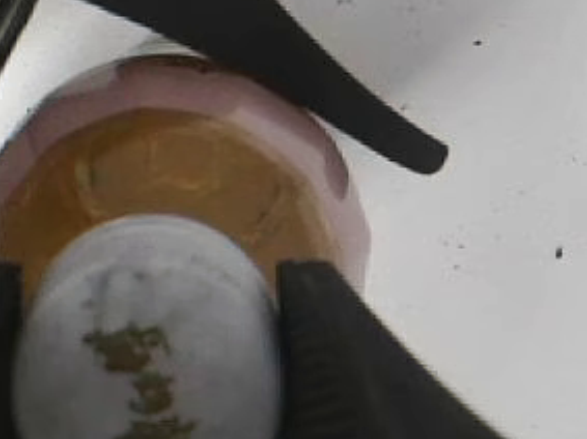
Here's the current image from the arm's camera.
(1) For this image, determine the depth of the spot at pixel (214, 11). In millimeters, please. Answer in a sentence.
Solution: The depth of the spot at pixel (214, 11) is 144 millimeters.
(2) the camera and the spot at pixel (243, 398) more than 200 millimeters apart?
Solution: No.
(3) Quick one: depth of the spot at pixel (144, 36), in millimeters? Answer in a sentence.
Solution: In this image, the depth of the spot at pixel (144, 36) is roughly 307 millimeters.
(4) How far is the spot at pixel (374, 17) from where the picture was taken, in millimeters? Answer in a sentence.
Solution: The spot at pixel (374, 17) lies at roughly 310 millimeters from the camera.
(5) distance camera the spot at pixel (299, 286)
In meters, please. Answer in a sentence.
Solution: The spot at pixel (299, 286) appears at a camera distance of 0.111 meters.
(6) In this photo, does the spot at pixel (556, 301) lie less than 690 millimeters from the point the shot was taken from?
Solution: Yes.
